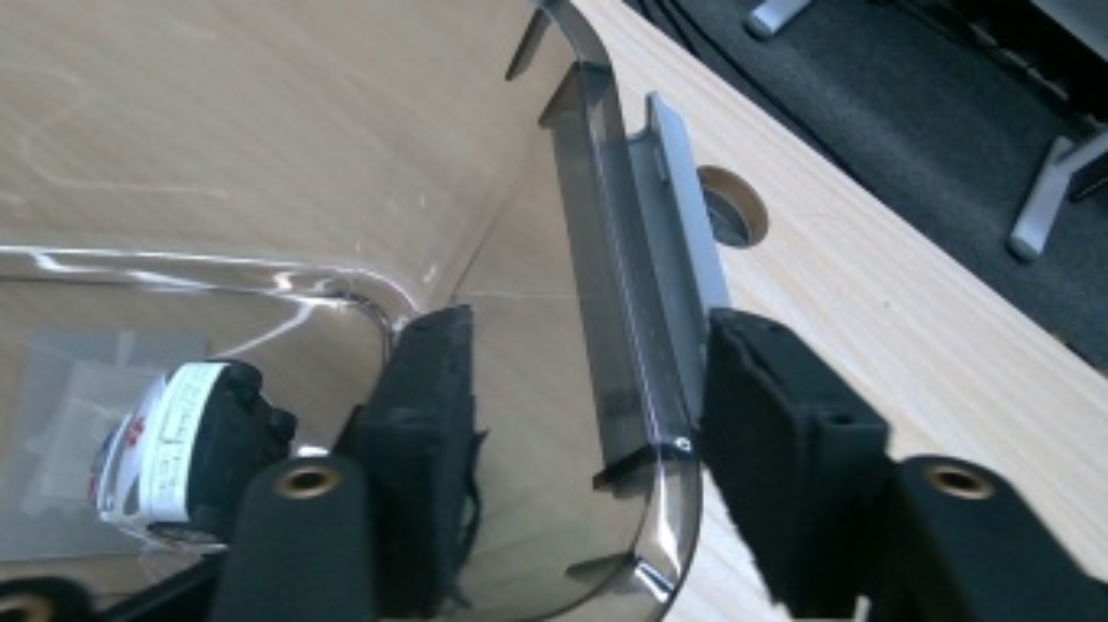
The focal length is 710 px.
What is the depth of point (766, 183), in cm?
37.1
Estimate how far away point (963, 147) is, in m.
1.67
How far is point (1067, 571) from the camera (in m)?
0.05
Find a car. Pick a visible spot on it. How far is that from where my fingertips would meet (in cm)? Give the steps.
Where the fingertips would meet: pixel (585, 358), depth ≈ 11.2 cm
Car: pixel (205, 435), depth ≈ 16.0 cm
Ahead = object depth − fingertip depth = 16.0 − 11.2 = 4.8 cm
Right of the fingertips ≈ -8.3 cm
Down from the fingertips ≈ 2.1 cm
Total distance = √(ahead² + right² + down²) = √(4.8² + (-8.3)² + 2.1²) = 9.8 cm
